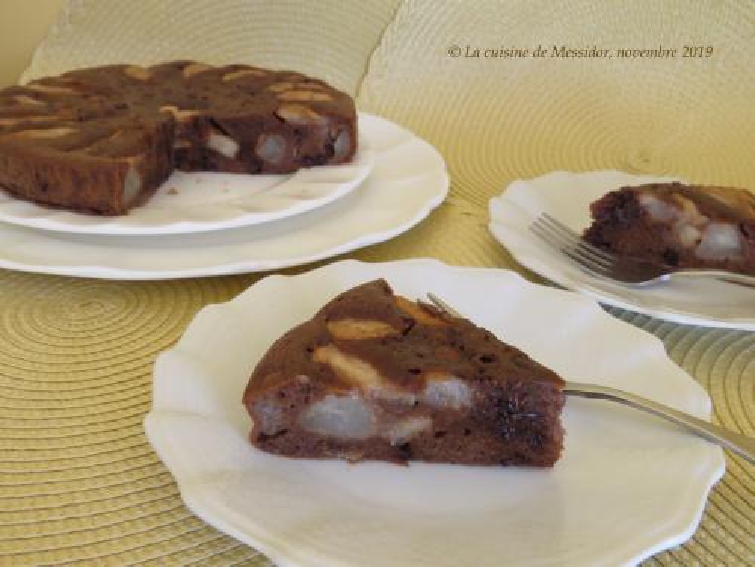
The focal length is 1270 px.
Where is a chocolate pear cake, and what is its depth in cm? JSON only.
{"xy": [403, 389], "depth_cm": 40.5}
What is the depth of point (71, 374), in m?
0.452
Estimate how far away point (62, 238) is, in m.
0.527
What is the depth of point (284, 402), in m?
0.404
